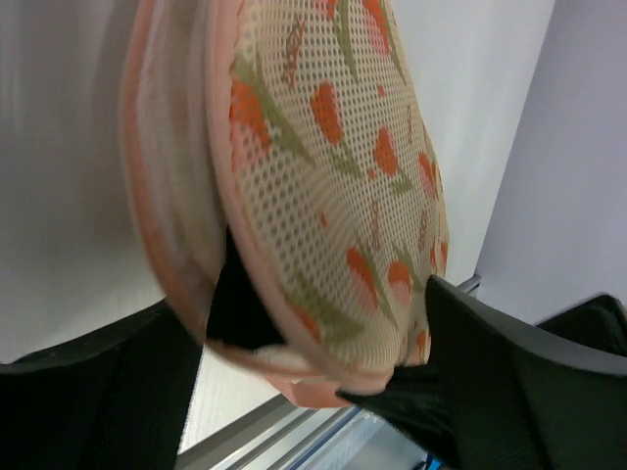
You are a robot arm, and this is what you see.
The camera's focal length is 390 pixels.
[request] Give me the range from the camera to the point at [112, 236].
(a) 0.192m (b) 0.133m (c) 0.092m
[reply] (b) 0.133m
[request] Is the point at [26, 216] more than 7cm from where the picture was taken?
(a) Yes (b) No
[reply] (a) Yes
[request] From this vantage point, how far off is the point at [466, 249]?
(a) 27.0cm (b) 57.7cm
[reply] (b) 57.7cm
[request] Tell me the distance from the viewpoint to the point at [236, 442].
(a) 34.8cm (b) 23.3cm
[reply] (b) 23.3cm
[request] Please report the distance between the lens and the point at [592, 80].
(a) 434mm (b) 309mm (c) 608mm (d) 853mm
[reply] (c) 608mm
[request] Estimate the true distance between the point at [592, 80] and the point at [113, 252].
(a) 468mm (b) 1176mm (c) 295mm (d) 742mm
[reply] (d) 742mm
